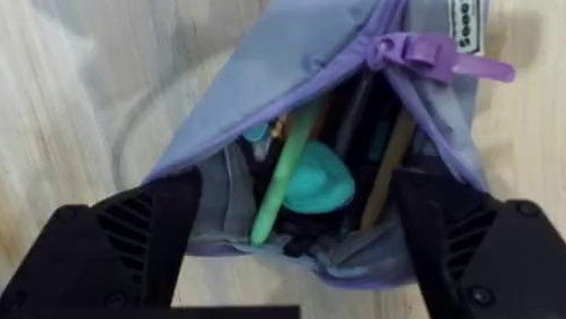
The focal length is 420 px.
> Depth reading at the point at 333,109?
About 220 mm.
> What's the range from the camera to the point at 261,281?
About 294 mm.
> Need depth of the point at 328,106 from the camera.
About 216 mm.
